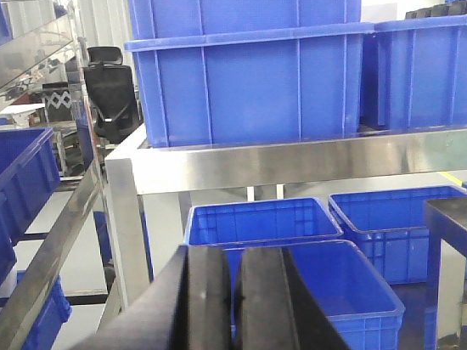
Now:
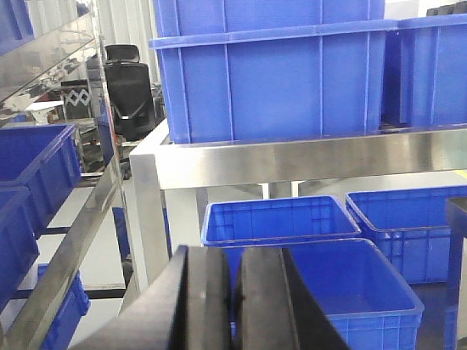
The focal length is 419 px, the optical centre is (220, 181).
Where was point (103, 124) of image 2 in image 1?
[83, 127]
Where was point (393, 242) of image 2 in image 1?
[375, 243]
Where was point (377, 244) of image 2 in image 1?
[359, 245]
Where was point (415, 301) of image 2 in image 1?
[396, 302]
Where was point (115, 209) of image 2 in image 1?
[96, 213]
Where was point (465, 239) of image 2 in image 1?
[443, 241]
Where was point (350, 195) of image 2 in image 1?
[332, 197]
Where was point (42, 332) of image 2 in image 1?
[20, 341]
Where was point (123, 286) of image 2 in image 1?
[105, 292]
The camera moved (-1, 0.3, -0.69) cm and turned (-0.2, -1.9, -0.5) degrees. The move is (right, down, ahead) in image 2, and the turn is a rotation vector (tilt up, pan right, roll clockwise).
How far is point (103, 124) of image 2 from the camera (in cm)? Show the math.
In image 1: (83, 127)
Lens distortion: small
With the camera's turn undone = (83, 127) rotated by (0.2, 1.9, 0.5) degrees = (99, 125)
Disparity in x = 99 - 103 = -4 px, too small to triangulate
Depth by eye: about 123.6 cm
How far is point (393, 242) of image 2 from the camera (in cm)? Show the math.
In image 1: (375, 243)
Lens distortion: small
With the camera's turn undone = (375, 243) rotated by (0.2, 1.9, 0.5) degrees = (390, 244)
Disparity in x = 390 - 393 = -3 px, too small to triangulate
Depth by eye: about 108.5 cm
